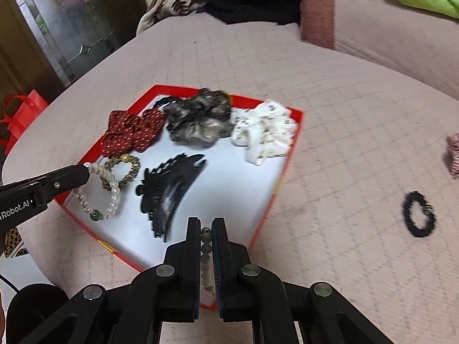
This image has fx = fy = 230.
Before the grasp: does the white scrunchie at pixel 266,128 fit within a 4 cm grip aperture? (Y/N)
N

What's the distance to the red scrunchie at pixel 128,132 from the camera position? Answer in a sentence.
It's roughly 32.4 cm from the lens.

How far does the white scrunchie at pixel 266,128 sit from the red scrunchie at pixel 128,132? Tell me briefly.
~19.0 cm

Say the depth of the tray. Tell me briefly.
Roughly 26.1 cm from the viewpoint.

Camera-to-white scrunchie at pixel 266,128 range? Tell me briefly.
27.7 cm, roughly.

